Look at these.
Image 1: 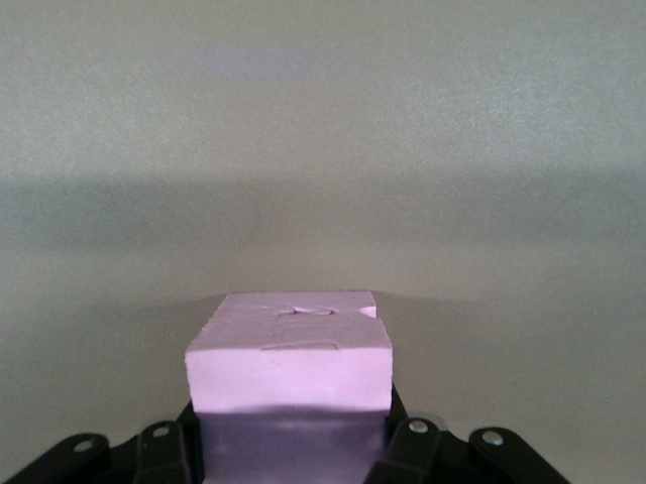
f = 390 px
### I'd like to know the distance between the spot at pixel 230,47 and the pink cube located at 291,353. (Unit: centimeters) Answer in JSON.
{"answer_cm": 12.0}

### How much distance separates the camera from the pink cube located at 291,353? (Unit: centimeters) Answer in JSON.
{"answer_cm": 11.0}

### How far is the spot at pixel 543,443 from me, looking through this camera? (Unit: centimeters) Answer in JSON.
{"answer_cm": 19.1}

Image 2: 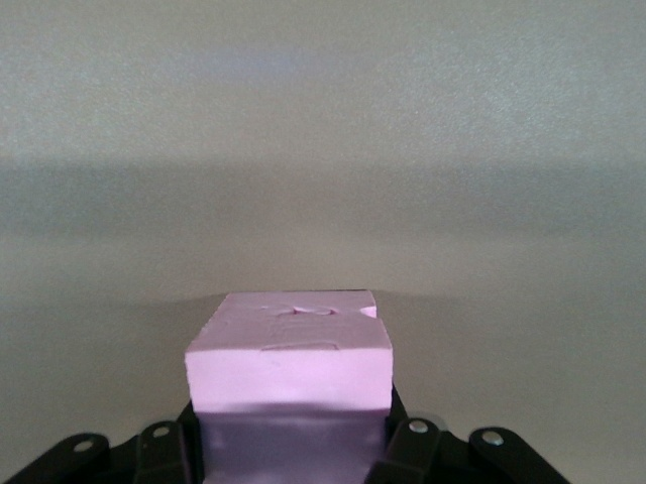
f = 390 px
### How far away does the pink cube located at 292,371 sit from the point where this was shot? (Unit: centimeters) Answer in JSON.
{"answer_cm": 11.2}

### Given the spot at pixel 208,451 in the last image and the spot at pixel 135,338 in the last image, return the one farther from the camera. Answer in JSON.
{"answer": "spot at pixel 135,338 in the last image"}

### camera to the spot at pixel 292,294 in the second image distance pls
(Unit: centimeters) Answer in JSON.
{"answer_cm": 16.8}

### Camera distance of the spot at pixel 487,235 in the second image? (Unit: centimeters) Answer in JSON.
{"answer_cm": 17.2}

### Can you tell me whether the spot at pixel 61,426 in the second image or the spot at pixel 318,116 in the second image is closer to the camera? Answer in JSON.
{"answer": "spot at pixel 318,116 in the second image"}

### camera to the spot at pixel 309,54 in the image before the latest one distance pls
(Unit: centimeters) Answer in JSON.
{"answer_cm": 15.5}

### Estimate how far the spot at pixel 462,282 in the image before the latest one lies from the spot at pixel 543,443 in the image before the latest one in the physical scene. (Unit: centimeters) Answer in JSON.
{"answer_cm": 9.5}

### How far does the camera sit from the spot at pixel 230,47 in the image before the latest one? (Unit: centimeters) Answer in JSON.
{"answer_cm": 15.4}

